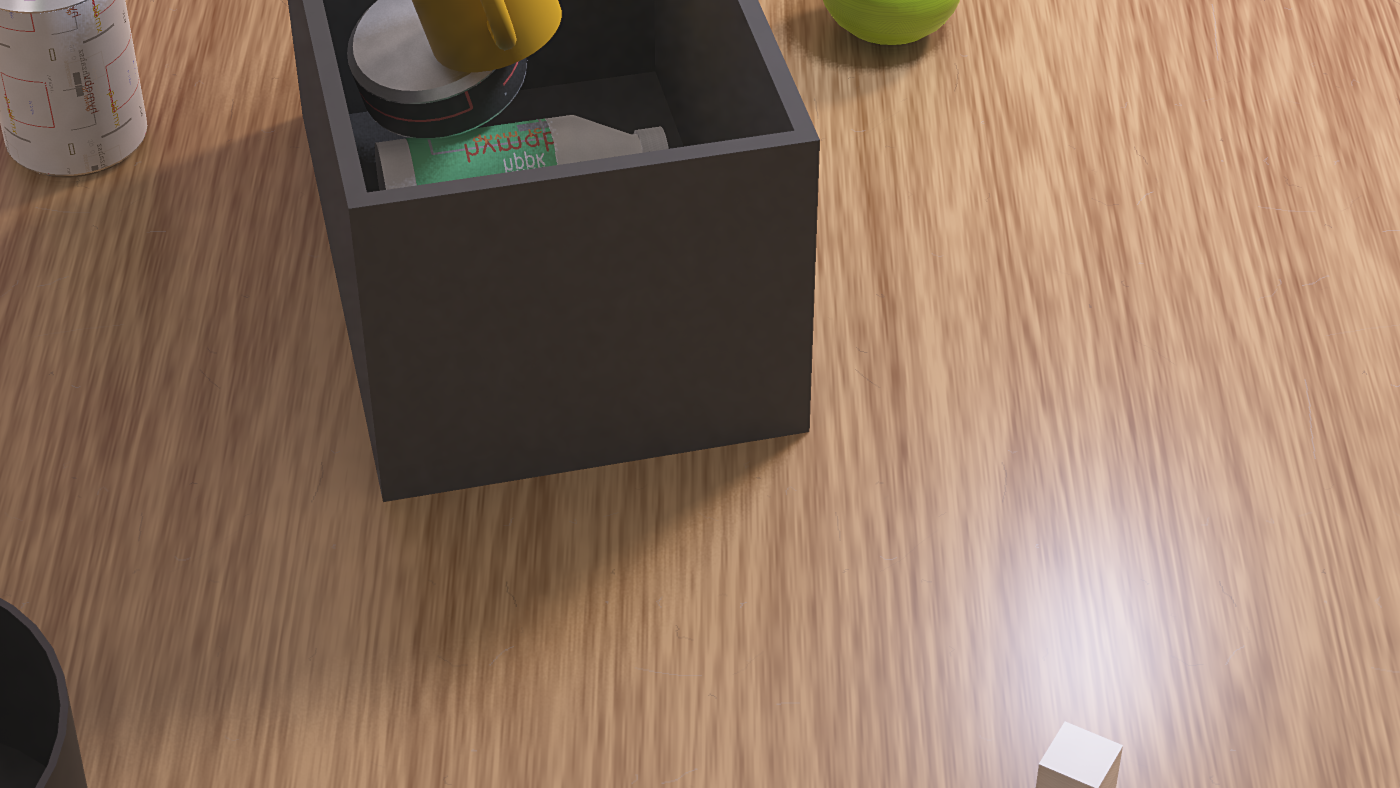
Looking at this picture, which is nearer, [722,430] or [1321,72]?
[722,430]

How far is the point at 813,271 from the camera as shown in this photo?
116.7 cm

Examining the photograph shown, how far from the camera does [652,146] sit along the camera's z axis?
1323mm

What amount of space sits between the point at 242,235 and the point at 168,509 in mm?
195

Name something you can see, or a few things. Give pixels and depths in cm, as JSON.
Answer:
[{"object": "can", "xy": [419, 79], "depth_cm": 128.3}]

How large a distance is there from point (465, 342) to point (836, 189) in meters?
0.291

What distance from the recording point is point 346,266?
46.65 inches

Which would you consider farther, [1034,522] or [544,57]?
[544,57]

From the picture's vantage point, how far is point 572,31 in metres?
1.408

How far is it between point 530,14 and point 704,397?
0.205 m

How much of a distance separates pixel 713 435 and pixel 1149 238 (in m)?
0.268

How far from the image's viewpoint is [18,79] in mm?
1331

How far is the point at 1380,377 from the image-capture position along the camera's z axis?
1.260m

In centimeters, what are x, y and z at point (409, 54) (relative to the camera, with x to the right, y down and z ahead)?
(-14.2, -16.6, 129.4)

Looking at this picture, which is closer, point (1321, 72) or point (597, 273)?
point (597, 273)

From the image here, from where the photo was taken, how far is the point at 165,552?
1.177 meters

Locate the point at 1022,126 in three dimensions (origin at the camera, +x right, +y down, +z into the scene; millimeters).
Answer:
(171, -142, 1406)

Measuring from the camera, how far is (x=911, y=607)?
115.1 cm
